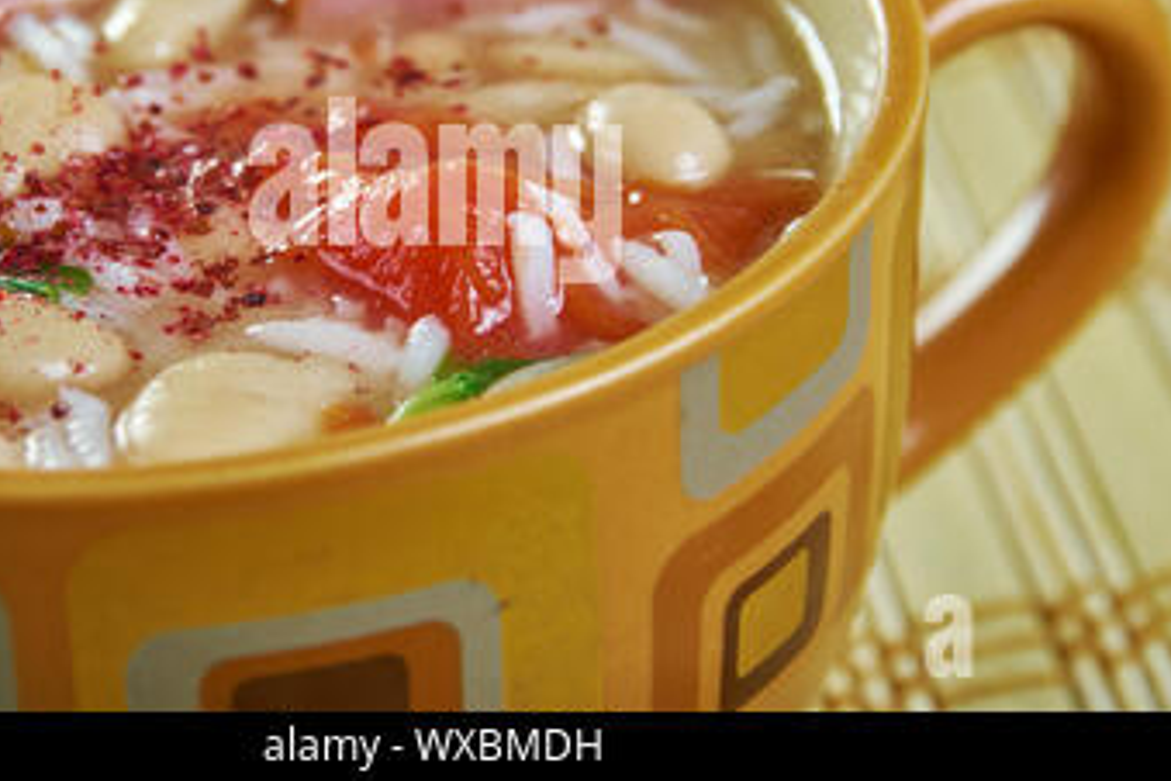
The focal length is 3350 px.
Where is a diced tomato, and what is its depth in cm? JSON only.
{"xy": [585, 305], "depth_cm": 24.0}
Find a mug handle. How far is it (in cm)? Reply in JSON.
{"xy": [1079, 174], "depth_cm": 27.5}
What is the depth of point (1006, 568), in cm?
28.5
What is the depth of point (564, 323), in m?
0.240
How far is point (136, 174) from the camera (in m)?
0.260
